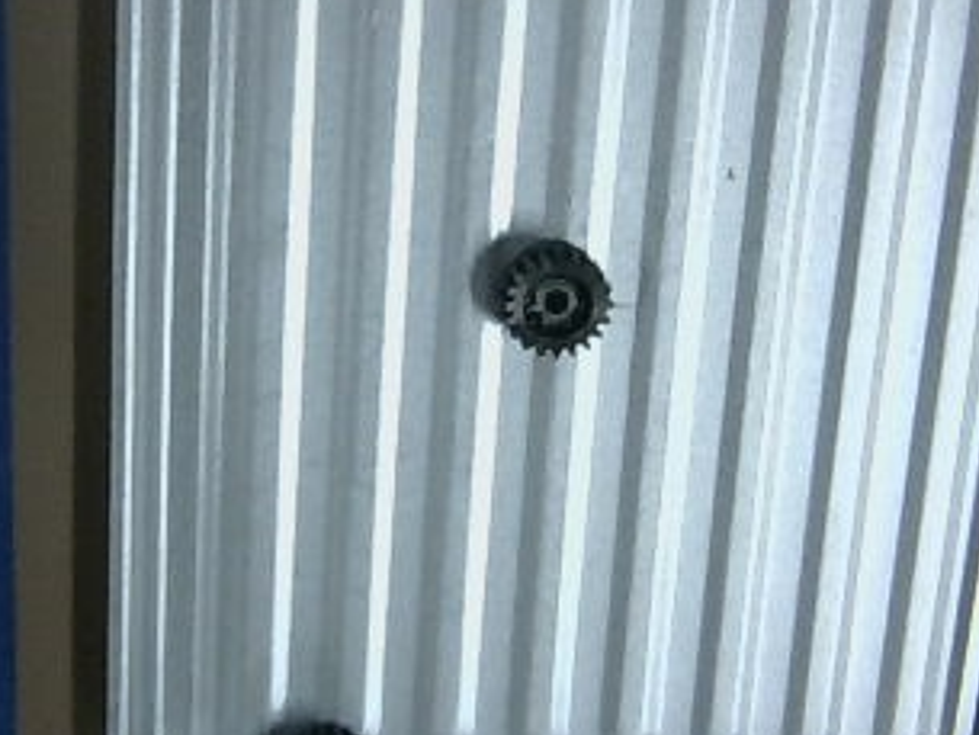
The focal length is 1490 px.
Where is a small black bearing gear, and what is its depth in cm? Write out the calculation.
Position in the image: (553, 290)
Opposite edges: (511, 258), (593, 340)
Span in the image = sqrt((593 - 511)^2 + (340 - 258)^2) = 116 px
True span: about 2.3 cm
Depth = focal length * true span / span in the image = 1490 * 2.3 / 116 = 29.5 cm
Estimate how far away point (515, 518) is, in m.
0.310
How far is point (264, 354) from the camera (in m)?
0.299
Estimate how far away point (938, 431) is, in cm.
31.2
